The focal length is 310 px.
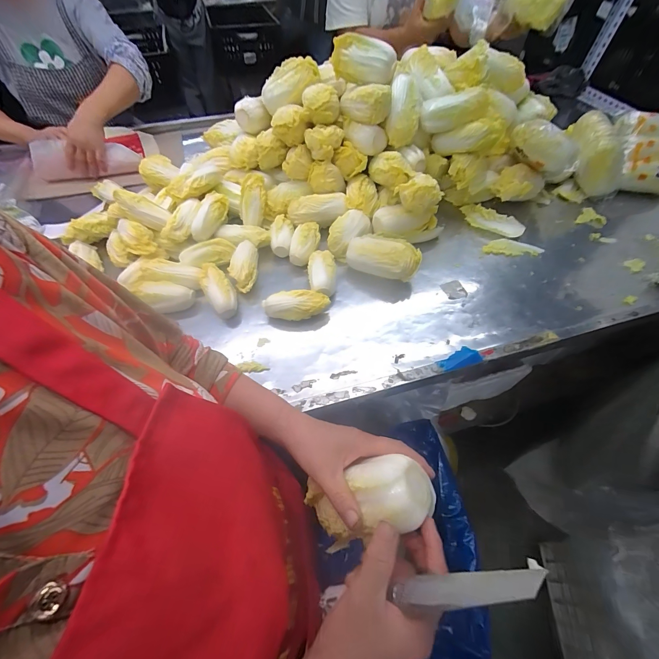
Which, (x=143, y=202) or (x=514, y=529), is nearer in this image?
(x=143, y=202)

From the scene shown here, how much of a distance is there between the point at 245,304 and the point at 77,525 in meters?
0.486

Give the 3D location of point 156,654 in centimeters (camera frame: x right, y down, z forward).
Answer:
(-8.2, 15.4, 14.8)

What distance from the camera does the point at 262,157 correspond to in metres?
0.719

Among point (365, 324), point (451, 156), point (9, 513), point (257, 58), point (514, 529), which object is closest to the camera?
point (9, 513)

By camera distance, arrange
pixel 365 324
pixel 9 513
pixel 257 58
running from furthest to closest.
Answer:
pixel 257 58 → pixel 365 324 → pixel 9 513

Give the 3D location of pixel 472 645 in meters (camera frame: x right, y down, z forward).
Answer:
(0.210, 0.467, 0.461)

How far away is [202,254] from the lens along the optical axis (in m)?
0.634

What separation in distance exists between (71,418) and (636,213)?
1169mm

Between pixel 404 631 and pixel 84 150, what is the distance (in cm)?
113.0

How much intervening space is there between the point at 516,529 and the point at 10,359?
1356mm

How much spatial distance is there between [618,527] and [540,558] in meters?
0.430

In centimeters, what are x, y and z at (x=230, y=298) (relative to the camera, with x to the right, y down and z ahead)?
(-17.9, -5.6, 56.5)

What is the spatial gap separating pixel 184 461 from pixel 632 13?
1.761m

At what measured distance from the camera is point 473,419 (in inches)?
40.90

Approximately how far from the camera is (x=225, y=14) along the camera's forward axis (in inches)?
74.84

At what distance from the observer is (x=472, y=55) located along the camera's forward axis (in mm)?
639

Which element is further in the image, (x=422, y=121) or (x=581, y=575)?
(x=581, y=575)

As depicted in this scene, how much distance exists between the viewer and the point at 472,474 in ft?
3.829

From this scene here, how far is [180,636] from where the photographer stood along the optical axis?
160 millimetres

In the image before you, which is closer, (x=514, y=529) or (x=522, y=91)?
(x=522, y=91)

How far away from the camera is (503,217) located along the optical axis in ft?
2.363

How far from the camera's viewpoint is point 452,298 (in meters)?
0.615
